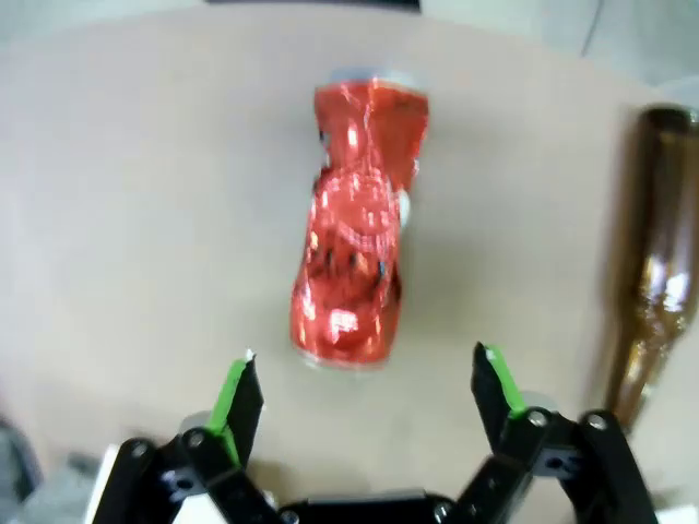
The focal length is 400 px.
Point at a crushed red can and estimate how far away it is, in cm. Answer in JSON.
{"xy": [372, 117], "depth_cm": 15.3}
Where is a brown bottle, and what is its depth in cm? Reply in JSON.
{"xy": [661, 306], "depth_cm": 16.0}
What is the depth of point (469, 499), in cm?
7.7
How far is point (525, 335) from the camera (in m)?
0.212
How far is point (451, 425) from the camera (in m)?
0.227
